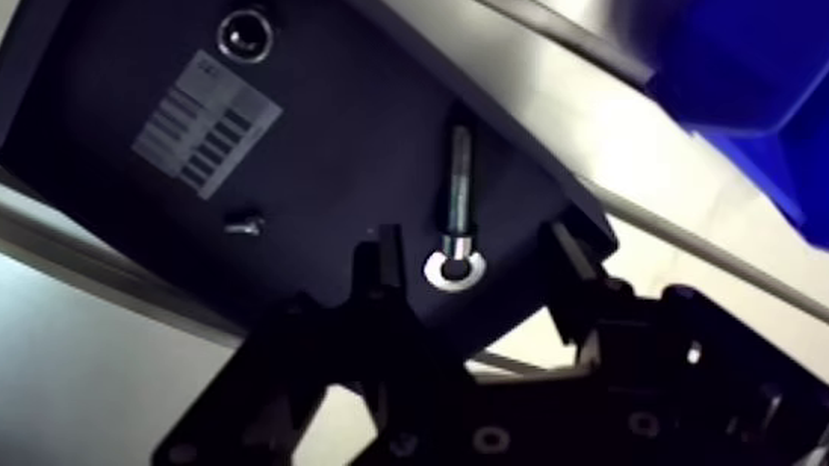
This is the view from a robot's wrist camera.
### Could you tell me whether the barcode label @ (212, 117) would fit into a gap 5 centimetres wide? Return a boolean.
true

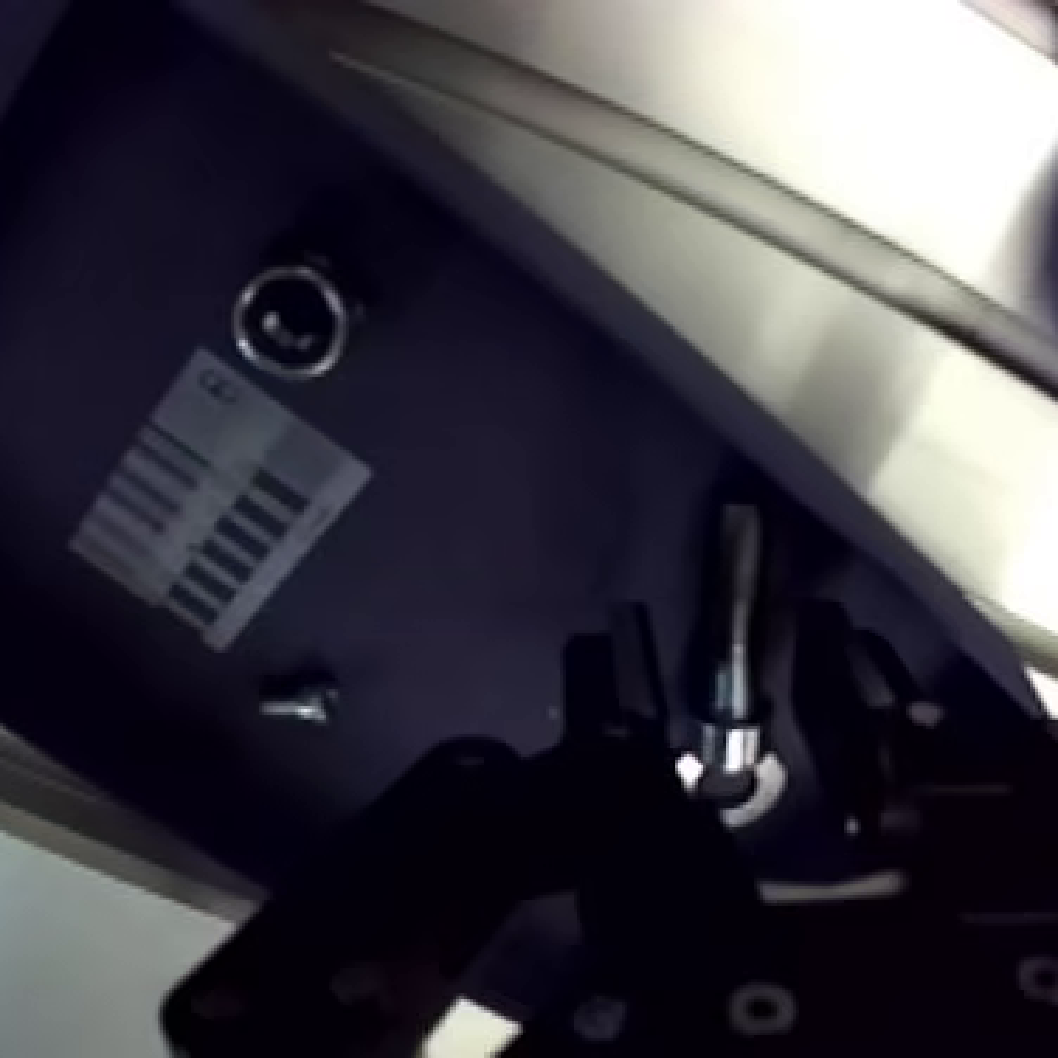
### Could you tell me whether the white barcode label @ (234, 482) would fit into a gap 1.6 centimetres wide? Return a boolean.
false

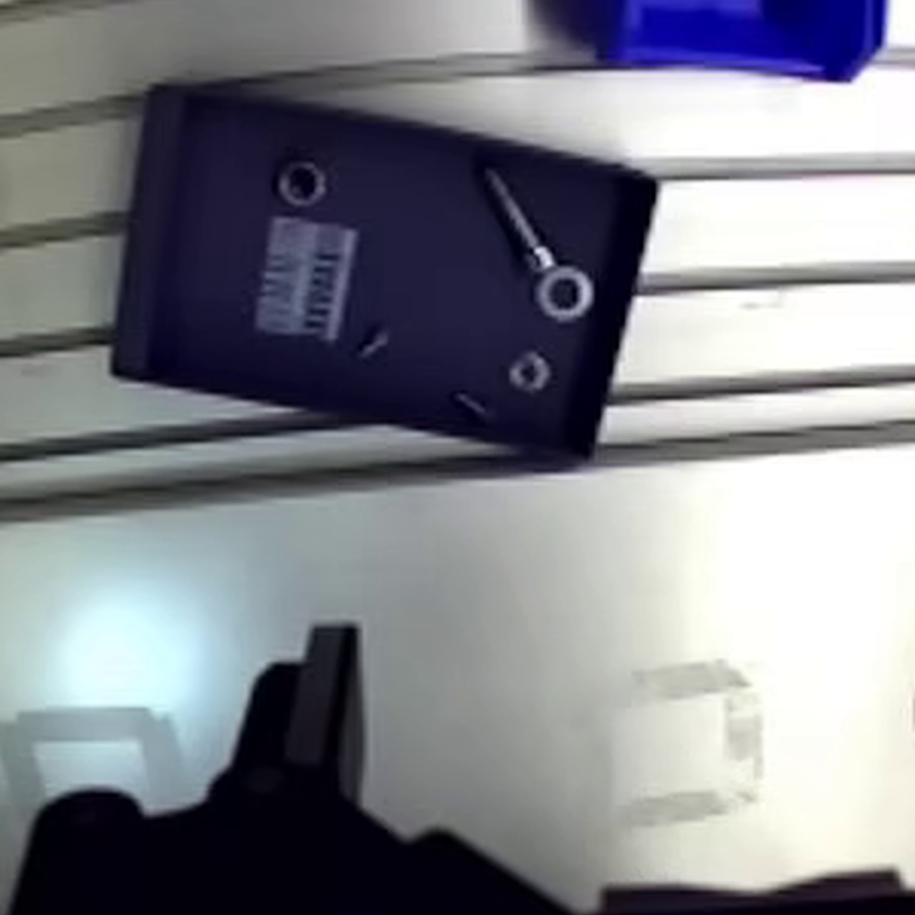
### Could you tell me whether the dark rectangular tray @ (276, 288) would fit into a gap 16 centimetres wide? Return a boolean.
true

